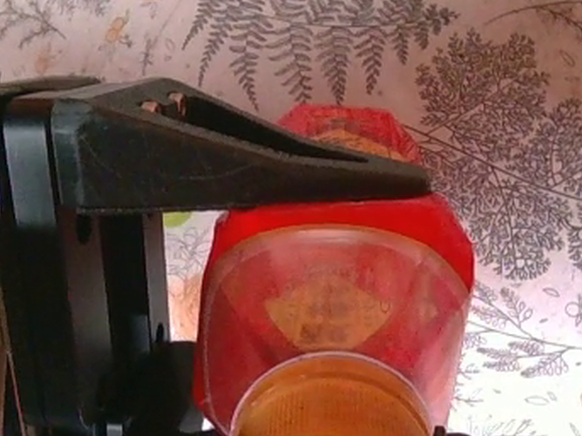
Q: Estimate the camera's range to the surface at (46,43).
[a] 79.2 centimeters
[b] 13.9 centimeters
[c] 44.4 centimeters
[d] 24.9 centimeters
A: [c] 44.4 centimeters
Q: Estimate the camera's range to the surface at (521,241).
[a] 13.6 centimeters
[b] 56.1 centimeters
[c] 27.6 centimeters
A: [c] 27.6 centimeters
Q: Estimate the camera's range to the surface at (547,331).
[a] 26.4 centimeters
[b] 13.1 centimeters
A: [a] 26.4 centimeters
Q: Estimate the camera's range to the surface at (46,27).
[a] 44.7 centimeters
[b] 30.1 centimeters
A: [a] 44.7 centimeters
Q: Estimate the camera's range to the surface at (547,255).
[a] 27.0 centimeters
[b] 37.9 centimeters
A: [a] 27.0 centimeters
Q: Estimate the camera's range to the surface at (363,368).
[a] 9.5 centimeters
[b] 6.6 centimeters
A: [a] 9.5 centimeters
